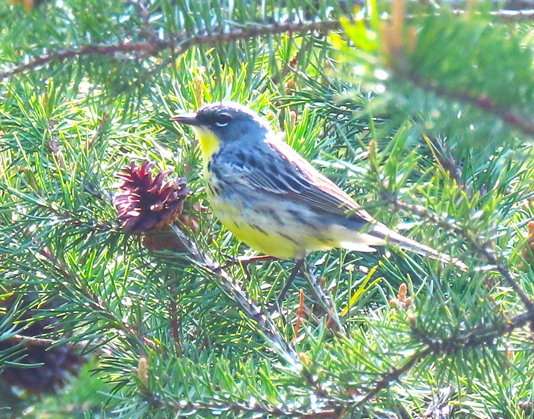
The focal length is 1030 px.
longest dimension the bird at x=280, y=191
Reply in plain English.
Approximately 153 millimeters.
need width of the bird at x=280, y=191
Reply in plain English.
roughly 47 millimeters
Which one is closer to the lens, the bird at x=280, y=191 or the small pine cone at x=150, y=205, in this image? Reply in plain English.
The small pine cone is the nearer one.
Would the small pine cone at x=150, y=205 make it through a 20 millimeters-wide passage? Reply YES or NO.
NO.
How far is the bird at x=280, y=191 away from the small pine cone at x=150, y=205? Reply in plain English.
130 millimeters
